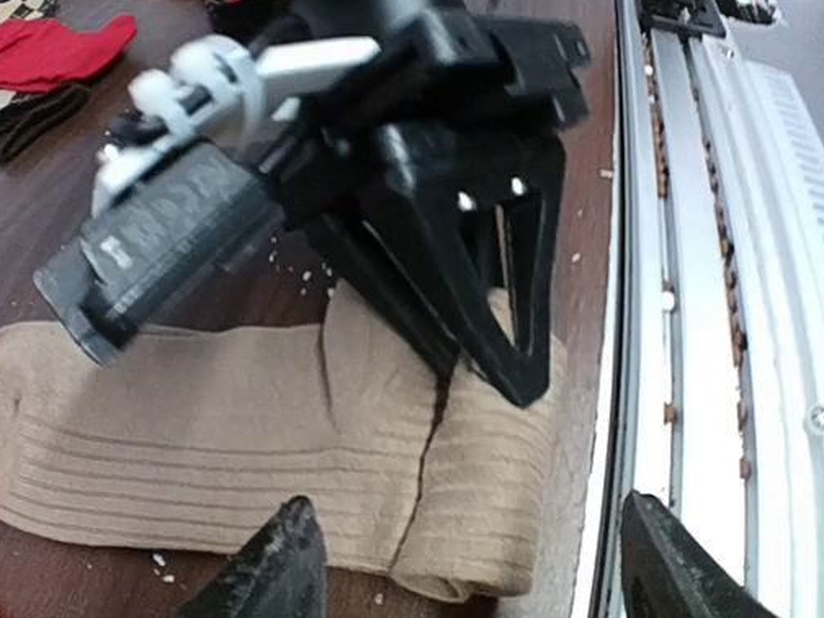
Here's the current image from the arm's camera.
Q: Suppose scene points in front of the lens get negative z values. Which object's z is the maximum of the two, the red sock seen at (38,54) or the tan sock seen at (174,450)?
A. the tan sock
B. the red sock
A: A. the tan sock
Q: With a horizontal ruler's zero at the left edge of the photo, which has the larger reading, the red sock seen at (38,54) or the tan sock seen at (174,450)?
A. the tan sock
B. the red sock
A: A. the tan sock
Q: If the tan sock seen at (174,450) and the red sock seen at (38,54) were slid sideways until both sat on one line of sight from the camera, which would be hidden behind the other, the tan sock seen at (174,450) or the red sock seen at (38,54)?
A. the tan sock
B. the red sock
A: B. the red sock
Q: On the horizontal interval spanning the centers of the red sock seen at (38,54) and the tan sock seen at (174,450), which end, left or right, is the tan sock seen at (174,450) at?
A. right
B. left
A: A. right
